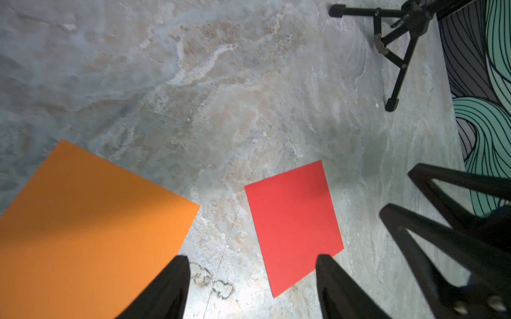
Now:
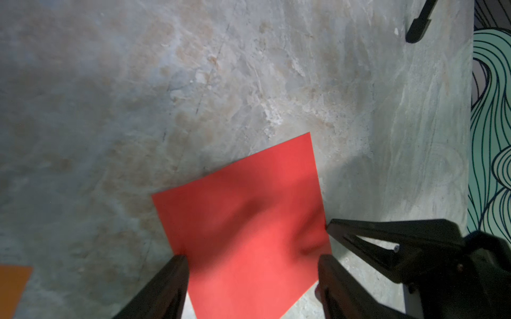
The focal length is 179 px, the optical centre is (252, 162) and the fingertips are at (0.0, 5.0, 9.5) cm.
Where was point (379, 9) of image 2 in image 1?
[363, 94]
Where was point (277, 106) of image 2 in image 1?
[300, 148]
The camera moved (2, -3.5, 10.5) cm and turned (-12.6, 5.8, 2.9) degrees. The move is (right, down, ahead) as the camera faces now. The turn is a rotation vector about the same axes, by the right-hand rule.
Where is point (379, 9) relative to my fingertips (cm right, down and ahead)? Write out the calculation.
Match in image 1: (363, 94)
Lens distortion: small
Without the rotation = (363, 94) rotated by (12.6, -5.8, -2.9) degrees = (346, 44)
Parallax in y = 44 - 9 = 35 px
Pixels from centre = 44 - 162 = -118 px
Depth = (focal length · move down - pixels from centre · move ahead) / parallax = (179 · (-3.5) - (-118) · 10.5) / 35 = (-626.5 - (-1239)) / 35 = 612.5 / 35 = 17.5 cm
Right of the camera ≈ 12.5 cm
Down from the camera ≈ -14.1 cm
Offset = (right, down, depth) - fingertips = (12.5, -14.1, 17.5) - (0.0, 5.0, 9.5) = (12.5, -19.1, 8.0) cm
Between the fingers? no
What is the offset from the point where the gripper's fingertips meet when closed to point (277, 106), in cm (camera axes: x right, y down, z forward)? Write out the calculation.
Match in image 1: (300, 148)
Lens distortion: small
Without the rotation = (300, 148) rotated by (12.6, -5.8, -2.9) degrees = (281, 106)
Parallax in x = 281 - 277 = 4 px, too small to triangulate
Depth by eye ≈ 12.6 cm
Right of the camera ≈ 1.8 cm
Down from the camera ≈ -3.7 cm
Offset = (right, down, depth) - fingertips = (1.8, -3.7, 12.6) - (0.0, 5.0, 9.5) = (1.8, -8.7, 3.1) cm
Between the fingers? no
